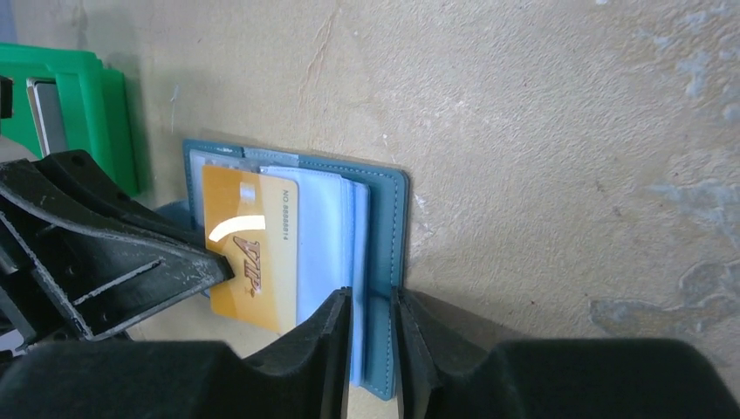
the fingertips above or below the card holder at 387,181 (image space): below
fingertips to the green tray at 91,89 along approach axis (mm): 164
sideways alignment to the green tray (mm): 200 to the left
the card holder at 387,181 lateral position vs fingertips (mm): 6 to the right
